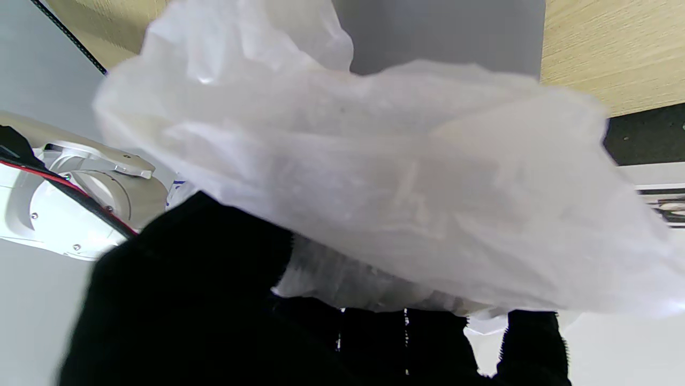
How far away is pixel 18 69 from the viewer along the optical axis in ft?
2.214

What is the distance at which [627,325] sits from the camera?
0.282 meters

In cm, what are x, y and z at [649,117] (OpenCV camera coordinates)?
(37.2, -9.5, 35.3)

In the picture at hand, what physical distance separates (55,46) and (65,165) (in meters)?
0.745

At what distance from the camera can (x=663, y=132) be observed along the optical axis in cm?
34.3

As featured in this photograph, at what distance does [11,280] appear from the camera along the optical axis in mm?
734

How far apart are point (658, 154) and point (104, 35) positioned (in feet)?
2.987

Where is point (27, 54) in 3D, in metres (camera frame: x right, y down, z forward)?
(-0.775, -0.338, 0.687)

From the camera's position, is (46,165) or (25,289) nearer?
(46,165)

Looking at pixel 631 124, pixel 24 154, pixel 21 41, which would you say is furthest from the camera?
pixel 21 41

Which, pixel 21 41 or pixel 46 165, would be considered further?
pixel 21 41

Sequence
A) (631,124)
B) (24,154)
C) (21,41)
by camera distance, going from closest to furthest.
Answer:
(24,154) < (631,124) < (21,41)

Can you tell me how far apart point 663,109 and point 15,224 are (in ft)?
2.273

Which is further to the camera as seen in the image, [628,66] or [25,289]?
[25,289]

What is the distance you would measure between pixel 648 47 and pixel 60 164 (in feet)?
1.866

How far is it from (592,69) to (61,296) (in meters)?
1.279

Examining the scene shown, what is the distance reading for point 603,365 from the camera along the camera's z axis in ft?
0.911

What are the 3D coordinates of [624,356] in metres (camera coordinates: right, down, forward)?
(0.261, 0.153, 0.271)

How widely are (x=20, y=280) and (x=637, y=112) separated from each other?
132.5 centimetres

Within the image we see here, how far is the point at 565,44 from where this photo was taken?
0.294 metres

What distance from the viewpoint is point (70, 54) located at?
752 mm

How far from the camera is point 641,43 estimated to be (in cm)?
27.0

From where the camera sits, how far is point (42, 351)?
794 mm
